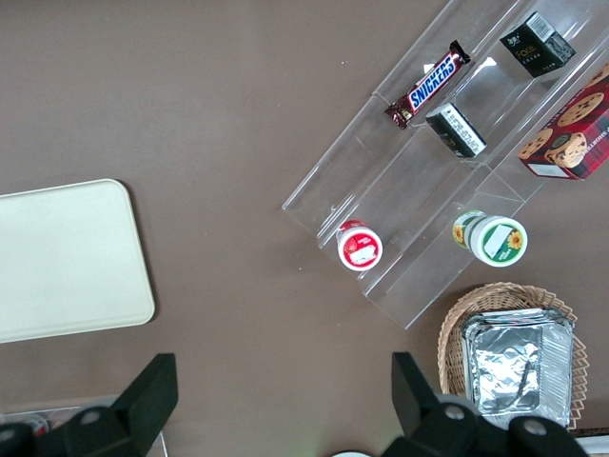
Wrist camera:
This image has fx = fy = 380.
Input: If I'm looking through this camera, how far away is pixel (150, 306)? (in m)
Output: 0.651 m
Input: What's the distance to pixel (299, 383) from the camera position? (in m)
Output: 0.675 m
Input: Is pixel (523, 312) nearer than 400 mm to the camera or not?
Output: nope
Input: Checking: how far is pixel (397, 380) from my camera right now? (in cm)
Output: 13.0 cm
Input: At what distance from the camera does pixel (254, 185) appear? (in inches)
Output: 24.1 in
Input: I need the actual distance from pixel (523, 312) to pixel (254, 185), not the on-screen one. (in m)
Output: 0.463 m
